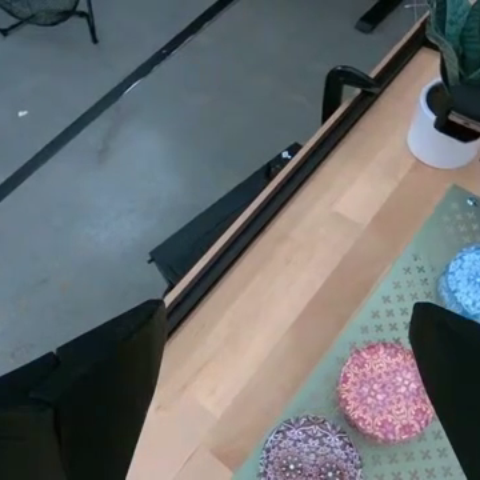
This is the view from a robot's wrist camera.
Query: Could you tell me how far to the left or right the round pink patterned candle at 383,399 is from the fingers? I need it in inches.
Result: 3 inches right
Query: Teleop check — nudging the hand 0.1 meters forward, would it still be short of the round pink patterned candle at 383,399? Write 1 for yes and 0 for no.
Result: 1
